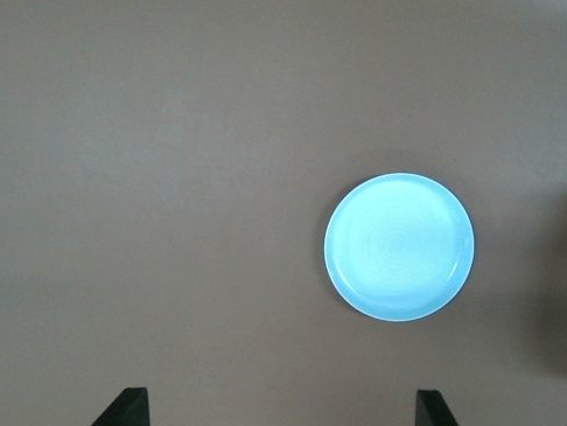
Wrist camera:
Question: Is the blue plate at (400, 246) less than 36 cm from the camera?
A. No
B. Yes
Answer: A

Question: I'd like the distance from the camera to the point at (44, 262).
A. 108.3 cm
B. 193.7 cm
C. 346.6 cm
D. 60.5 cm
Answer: D

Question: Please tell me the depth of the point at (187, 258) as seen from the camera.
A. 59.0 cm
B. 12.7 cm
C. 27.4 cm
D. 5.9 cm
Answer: A

